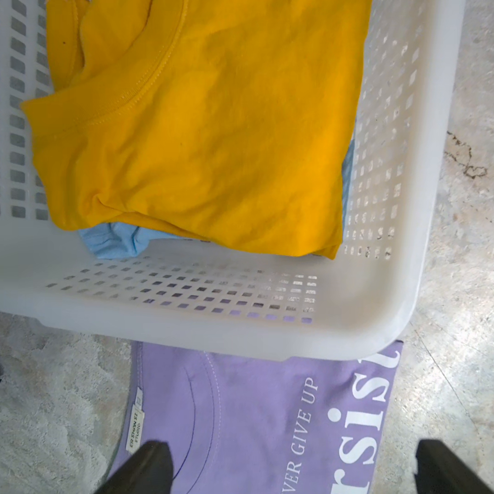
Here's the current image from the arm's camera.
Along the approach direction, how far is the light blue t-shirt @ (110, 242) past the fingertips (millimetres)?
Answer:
156 millimetres
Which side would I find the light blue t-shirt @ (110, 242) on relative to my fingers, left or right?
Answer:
left
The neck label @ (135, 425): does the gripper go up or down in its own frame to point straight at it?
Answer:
down
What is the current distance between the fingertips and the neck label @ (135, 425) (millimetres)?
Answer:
232 millimetres
